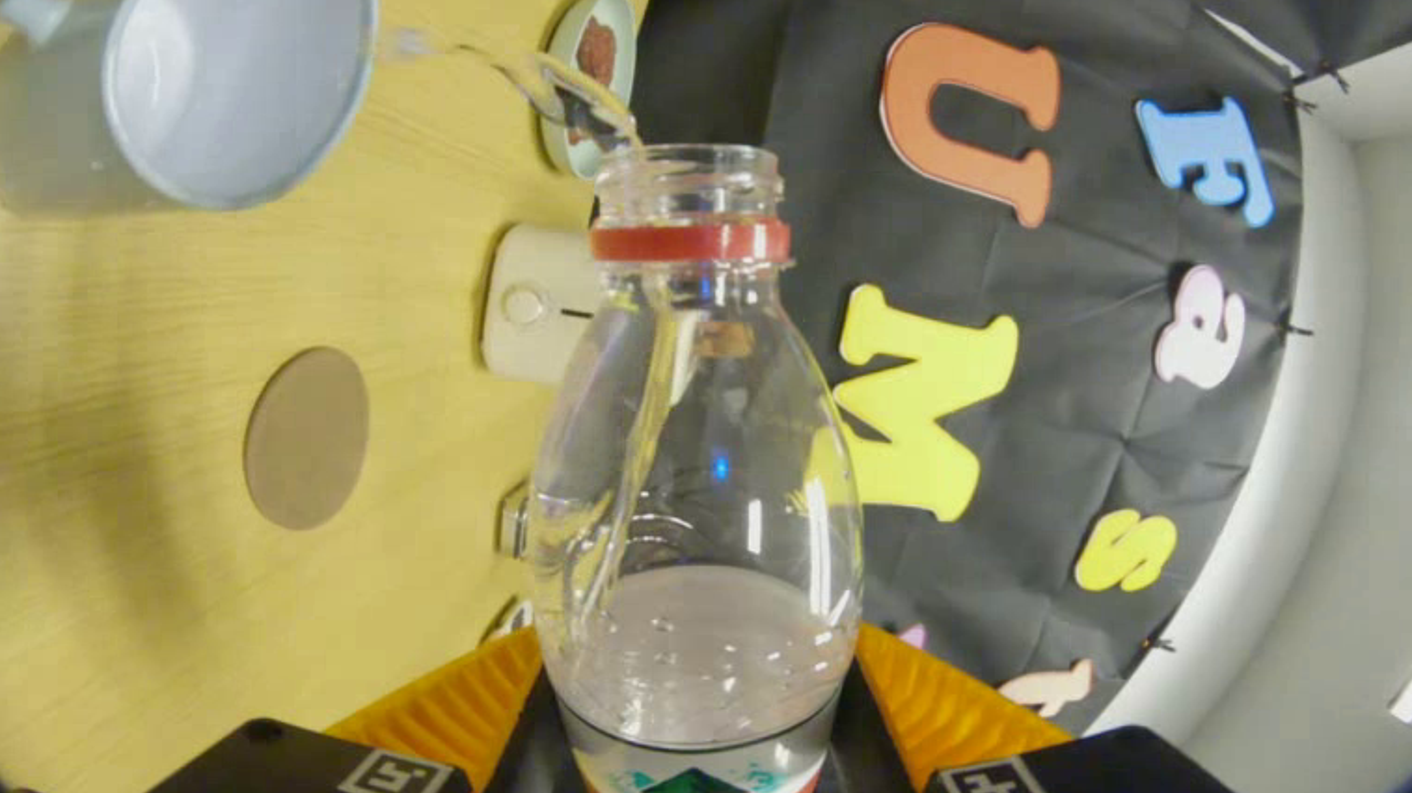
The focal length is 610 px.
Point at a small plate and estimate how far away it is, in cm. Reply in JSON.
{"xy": [604, 6], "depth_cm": 43.4}
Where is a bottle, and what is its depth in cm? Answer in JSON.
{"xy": [695, 550], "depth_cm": 8.8}
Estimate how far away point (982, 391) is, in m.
0.849
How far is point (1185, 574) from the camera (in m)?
1.020
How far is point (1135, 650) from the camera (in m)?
1.063
